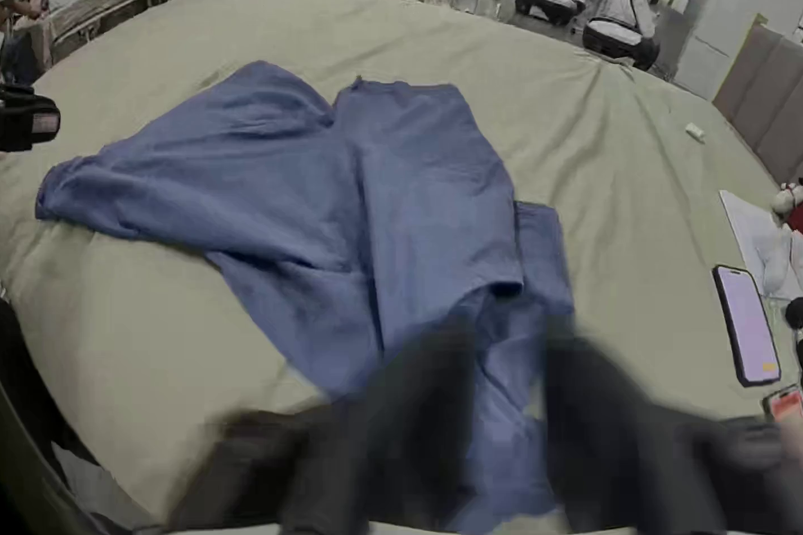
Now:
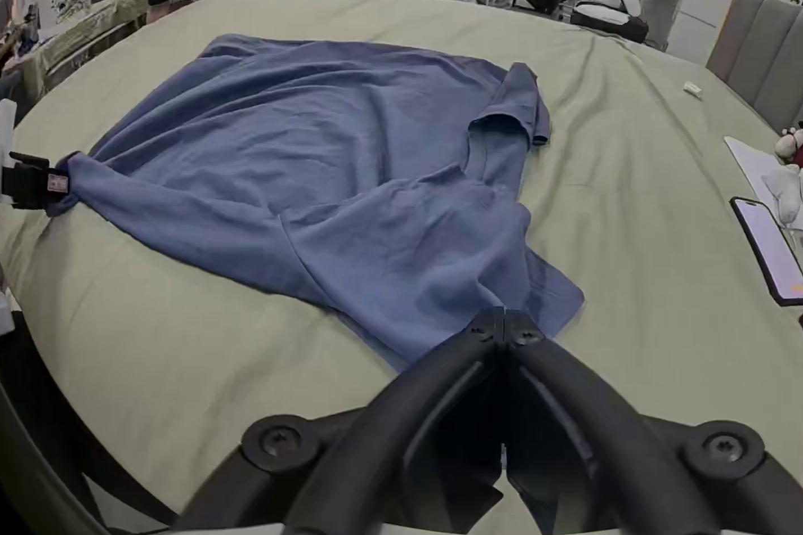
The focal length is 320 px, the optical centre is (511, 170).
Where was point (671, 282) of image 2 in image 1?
[632, 362]
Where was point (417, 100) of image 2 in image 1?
[409, 138]
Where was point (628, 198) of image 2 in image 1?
[604, 266]
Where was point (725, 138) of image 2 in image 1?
[720, 191]
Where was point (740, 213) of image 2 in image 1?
[721, 283]
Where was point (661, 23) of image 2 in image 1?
[673, 46]
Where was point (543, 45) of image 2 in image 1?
[546, 73]
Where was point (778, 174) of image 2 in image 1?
[769, 237]
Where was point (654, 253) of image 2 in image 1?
[620, 331]
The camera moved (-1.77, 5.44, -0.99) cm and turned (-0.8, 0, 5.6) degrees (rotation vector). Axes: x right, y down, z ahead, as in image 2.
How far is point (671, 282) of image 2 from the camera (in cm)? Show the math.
Same point in image 1: (632, 362)
Lens distortion: too large to triangulate
Depth by eye ≈ 24.2 cm
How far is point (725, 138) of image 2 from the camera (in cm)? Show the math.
Same point in image 1: (720, 191)
Lens distortion: too large to triangulate
Depth by eye ≈ 50.6 cm
